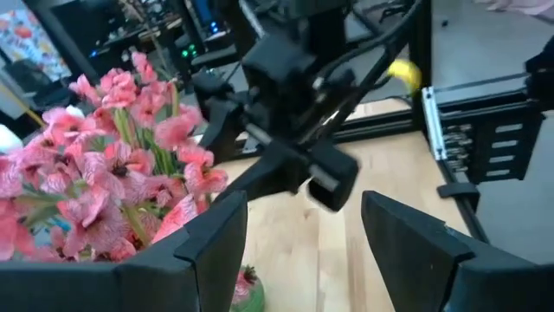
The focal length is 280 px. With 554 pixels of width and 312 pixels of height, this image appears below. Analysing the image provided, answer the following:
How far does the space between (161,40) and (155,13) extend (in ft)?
1.596

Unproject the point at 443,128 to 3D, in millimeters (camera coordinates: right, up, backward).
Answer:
(383, 70, -650)

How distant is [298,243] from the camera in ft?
1.656

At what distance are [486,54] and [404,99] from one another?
268.8cm

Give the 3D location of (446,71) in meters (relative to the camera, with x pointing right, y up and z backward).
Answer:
(1.607, 0.841, -2.681)

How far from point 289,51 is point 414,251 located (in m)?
0.182

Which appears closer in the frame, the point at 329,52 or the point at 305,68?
the point at 305,68

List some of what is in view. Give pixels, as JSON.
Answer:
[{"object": "pink flowers", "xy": [113, 173]}]

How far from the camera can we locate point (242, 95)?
269 mm

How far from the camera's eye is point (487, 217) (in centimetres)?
138.0

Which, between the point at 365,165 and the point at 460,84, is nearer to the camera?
the point at 365,165

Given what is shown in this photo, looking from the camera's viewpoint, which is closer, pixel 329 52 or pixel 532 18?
pixel 329 52

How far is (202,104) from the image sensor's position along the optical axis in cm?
27.4

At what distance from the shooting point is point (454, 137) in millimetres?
660

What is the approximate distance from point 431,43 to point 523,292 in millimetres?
621

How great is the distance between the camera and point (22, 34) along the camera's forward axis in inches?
172.87

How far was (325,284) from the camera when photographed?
42.8cm

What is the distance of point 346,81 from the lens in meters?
0.291
